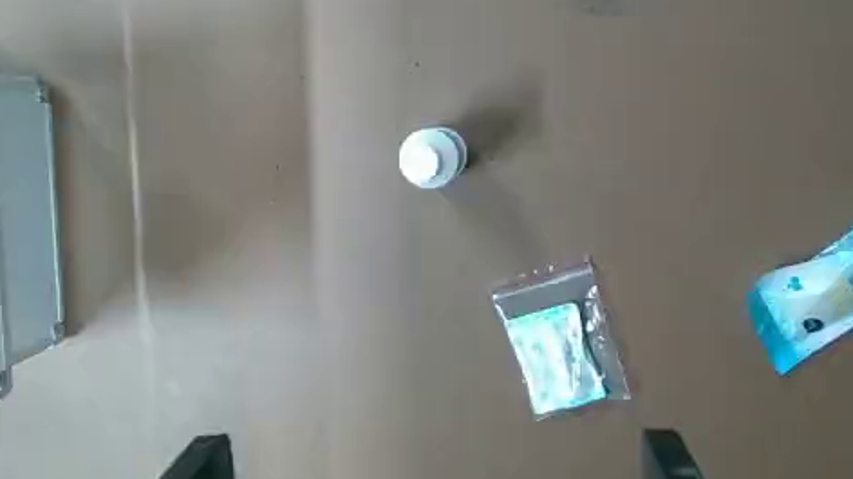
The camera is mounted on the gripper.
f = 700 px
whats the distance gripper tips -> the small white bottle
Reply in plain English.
The Euclidean distance from the gripper fingertips to the small white bottle is 35.7 cm.
